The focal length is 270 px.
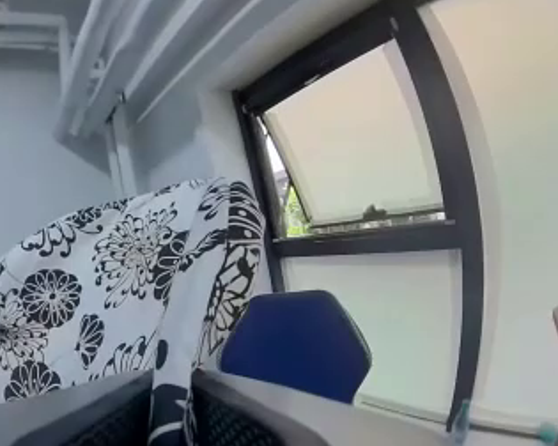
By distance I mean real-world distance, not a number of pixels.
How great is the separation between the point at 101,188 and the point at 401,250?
182.2cm

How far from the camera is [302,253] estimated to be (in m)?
1.35

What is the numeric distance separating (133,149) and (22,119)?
34.33 inches

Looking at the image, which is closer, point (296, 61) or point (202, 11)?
point (202, 11)

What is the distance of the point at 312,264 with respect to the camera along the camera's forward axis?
1336mm

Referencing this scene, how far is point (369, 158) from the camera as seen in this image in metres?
1.26

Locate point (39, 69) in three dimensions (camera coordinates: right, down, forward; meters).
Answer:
(-1.648, -1.212, 1.294)

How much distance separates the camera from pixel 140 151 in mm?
1457

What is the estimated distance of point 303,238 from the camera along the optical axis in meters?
1.33

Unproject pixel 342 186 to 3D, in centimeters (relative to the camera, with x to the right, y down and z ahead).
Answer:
(31.5, -17.6, 137.7)

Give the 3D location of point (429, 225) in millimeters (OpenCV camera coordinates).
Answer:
(545, 6, 988)

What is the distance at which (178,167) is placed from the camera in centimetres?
125.4

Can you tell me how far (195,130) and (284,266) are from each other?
80.9 centimetres

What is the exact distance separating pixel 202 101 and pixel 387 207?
3.198 ft

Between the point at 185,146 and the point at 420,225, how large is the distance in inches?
40.71

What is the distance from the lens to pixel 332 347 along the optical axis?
0.69 metres

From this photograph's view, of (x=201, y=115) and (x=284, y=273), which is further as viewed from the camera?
(x=284, y=273)

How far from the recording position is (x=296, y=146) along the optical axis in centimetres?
142.7

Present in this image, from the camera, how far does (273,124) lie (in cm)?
143.3

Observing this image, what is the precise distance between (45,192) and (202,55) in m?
1.33

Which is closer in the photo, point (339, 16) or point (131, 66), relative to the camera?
point (339, 16)
